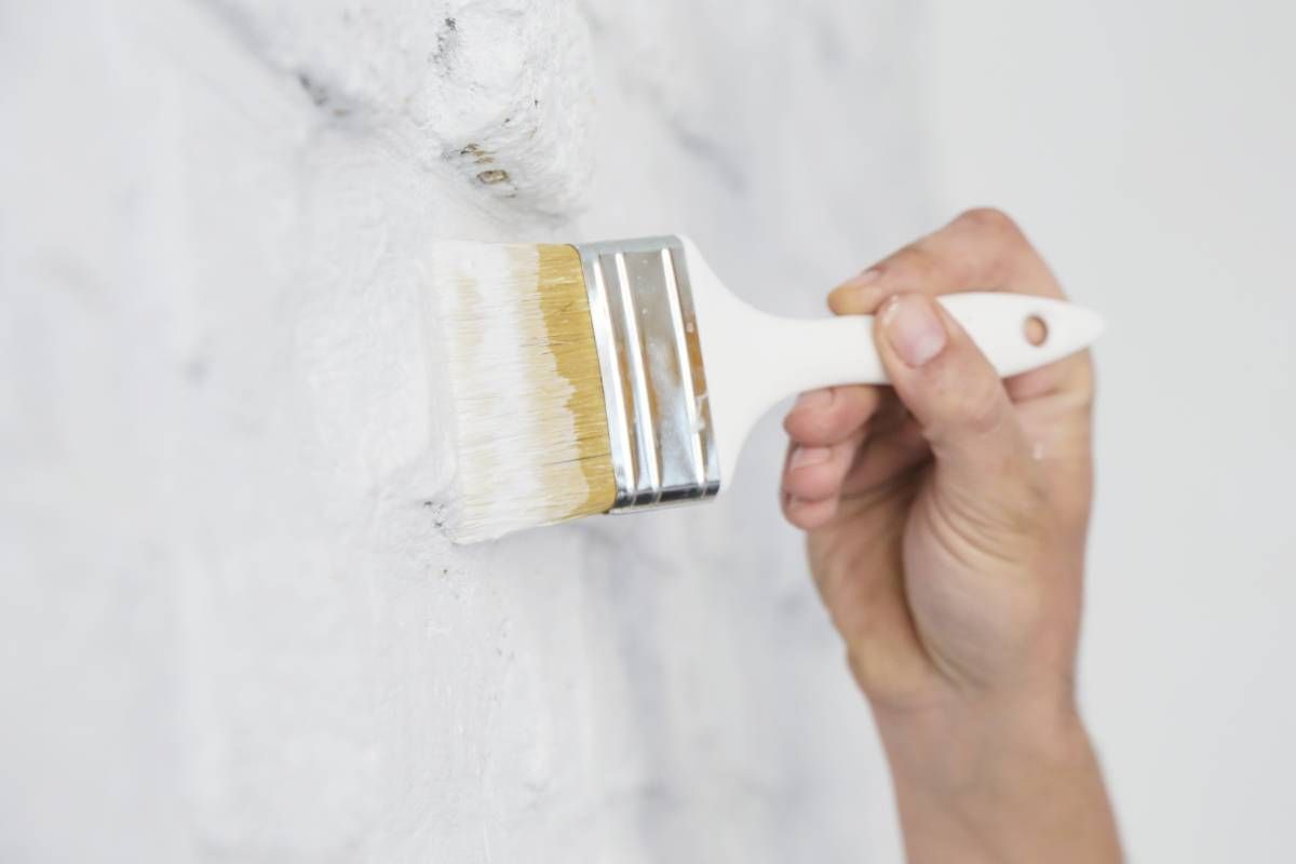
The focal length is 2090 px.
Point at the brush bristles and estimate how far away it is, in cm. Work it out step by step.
Position in the image: (523, 388)
Edges: (507, 245), (536, 525)
Size in pixels = √((536 - 507)² + (525 - 245)²) = 281 px
Actual size ≈ 7.1 cm
Distance = focal length × actual size / size in pixels = 2090 × 7.1 / 281 = 52.8 cm
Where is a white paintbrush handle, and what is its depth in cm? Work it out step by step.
Position in the image: (971, 311)
Edges: (747, 342), (1101, 322)
Size in pixels = √((1101 - 747)² + (342 - 322)²) = 355 px
Actual size ≈ 10.5 cm
Distance = focal length × actual size / size in pixels = 2090 × 10.5 / 355 = 61.8 cm
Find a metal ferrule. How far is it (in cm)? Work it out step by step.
Position in the image: (652, 372)
Edges: (631, 240), (670, 501)
Size in pixels = √((670 - 631)² + (501 - 240)²) = 264 px
Actual size ≈ 6.8 cm
Distance = focal length × actual size / size in pixels = 2090 × 6.8 / 264 = 53.8 cm
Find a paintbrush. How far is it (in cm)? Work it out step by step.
Position in the image: (646, 372)
Edges: (454, 397), (1096, 320)
Size in pixels = √((1096 - 454)² + (397 - 320)²) = 647 px
Actual size ≈ 16.6 cm
Distance = focal length × actual size / size in pixels = 2090 × 16.6 / 647 = 53.6 cm
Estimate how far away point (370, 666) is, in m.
0.476
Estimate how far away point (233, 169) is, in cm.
44.4
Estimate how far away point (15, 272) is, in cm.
40.4
